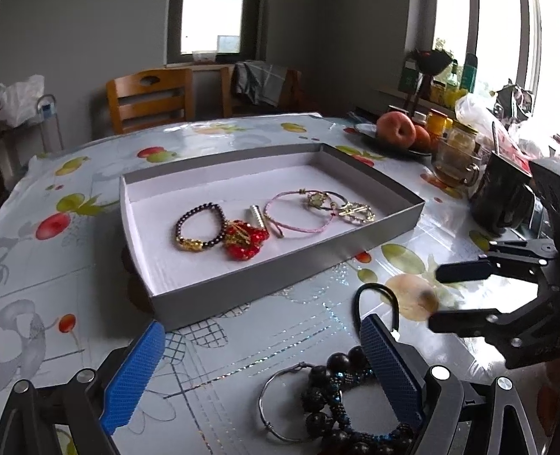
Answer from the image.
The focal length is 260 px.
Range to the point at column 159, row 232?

about 9.1 inches

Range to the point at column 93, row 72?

about 32.6 inches

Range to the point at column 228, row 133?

about 20.6 inches

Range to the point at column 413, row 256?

about 9.7 inches

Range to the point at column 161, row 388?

about 4.7 inches

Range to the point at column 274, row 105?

about 48.2 inches

